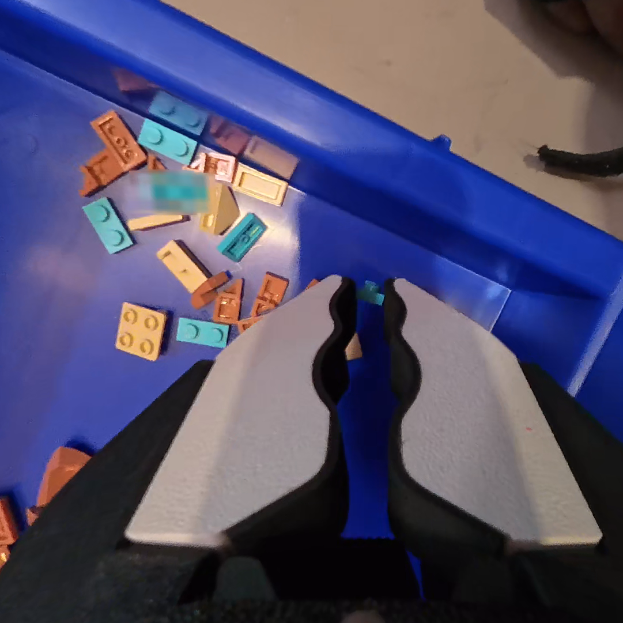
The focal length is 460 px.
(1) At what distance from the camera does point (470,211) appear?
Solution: About 11.1 centimetres.
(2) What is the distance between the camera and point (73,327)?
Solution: Around 16.3 centimetres.
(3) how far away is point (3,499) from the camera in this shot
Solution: It's 16.8 centimetres away.
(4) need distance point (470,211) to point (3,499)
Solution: Best guess: 17.5 centimetres.
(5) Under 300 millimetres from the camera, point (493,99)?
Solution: yes
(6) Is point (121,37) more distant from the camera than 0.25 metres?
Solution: no
